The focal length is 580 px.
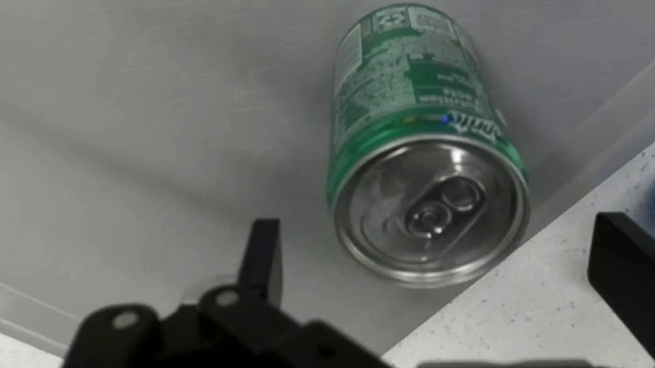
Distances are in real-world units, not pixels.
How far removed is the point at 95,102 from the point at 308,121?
95 millimetres

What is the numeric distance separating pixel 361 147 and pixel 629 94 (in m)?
0.15

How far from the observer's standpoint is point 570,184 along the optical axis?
0.26 metres

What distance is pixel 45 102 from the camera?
25.9 cm

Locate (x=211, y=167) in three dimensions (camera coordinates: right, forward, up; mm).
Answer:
(-56, 276, 8)

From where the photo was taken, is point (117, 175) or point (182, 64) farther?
point (117, 175)

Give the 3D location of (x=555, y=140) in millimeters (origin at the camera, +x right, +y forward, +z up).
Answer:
(103, 260, 20)

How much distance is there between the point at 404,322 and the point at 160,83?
181 millimetres

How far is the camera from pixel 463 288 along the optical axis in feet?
1.01

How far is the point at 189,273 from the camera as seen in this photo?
0.32 meters

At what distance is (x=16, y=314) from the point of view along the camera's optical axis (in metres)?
0.33

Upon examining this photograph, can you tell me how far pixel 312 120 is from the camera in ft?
0.85

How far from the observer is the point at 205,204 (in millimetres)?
289

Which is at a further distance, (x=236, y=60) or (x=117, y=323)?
(x=236, y=60)

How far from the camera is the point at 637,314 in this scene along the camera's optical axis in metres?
0.14

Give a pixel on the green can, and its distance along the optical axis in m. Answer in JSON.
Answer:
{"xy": [409, 75], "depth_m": 0.169}

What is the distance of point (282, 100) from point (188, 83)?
4.1 cm

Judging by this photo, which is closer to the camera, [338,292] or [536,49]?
[536,49]
